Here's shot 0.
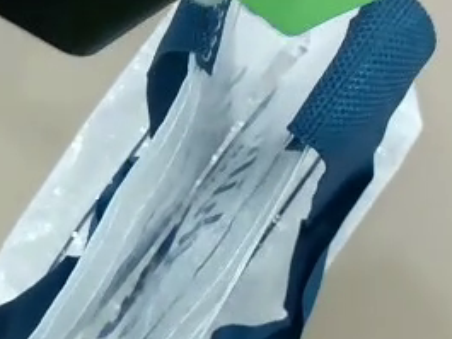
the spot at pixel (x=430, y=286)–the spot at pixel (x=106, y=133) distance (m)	0.22
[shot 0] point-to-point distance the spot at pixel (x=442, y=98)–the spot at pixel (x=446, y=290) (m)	0.11
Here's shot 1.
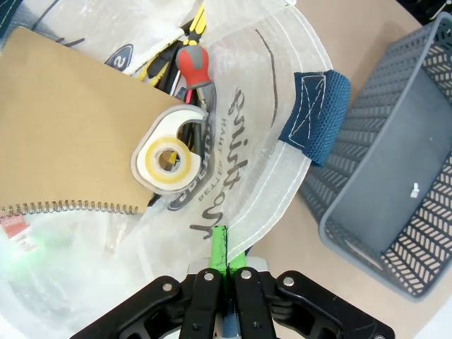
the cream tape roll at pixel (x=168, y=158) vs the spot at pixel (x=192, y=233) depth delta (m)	0.08
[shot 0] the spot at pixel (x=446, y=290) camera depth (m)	0.33
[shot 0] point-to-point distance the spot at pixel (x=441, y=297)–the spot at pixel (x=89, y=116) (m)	0.24
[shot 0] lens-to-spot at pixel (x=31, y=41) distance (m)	0.40
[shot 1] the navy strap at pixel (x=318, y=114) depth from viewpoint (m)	0.09
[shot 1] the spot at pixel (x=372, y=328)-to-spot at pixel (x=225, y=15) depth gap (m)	0.11
